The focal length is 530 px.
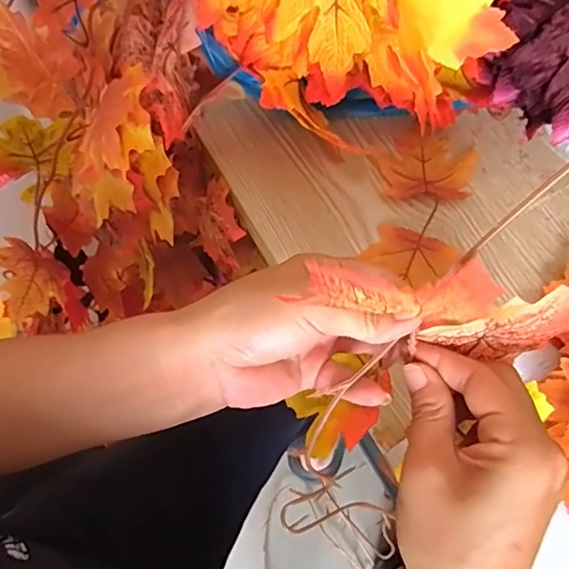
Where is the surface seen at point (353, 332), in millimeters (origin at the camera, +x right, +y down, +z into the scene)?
(32, 23, 245)

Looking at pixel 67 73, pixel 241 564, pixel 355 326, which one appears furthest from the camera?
pixel 241 564

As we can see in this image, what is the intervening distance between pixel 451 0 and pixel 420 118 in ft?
0.306

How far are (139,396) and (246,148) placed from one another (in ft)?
0.839

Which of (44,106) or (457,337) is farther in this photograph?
(44,106)

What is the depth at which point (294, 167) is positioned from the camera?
1.451 feet

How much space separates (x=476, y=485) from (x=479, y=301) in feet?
0.273

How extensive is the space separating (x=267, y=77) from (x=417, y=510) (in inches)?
12.55

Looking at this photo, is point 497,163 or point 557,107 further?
point 497,163

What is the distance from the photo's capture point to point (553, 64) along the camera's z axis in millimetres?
394

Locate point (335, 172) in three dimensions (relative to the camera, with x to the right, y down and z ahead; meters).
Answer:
(0.042, -0.093, 0.442)

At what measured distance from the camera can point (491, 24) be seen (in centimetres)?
35.6

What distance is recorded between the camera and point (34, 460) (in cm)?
29.3

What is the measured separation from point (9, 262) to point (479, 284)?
0.421m

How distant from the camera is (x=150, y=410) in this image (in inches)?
10.26

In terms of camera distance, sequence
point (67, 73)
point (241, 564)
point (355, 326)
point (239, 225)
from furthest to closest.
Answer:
point (241, 564) > point (239, 225) > point (67, 73) > point (355, 326)

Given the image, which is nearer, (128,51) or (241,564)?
(128,51)

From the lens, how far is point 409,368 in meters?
0.256

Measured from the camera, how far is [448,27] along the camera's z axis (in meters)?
0.355

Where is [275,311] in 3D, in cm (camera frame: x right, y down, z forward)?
(-0.4, 1.2, 23.7)

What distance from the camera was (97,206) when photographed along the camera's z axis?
0.447 metres

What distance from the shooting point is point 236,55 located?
0.428 metres

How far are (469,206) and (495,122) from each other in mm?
94
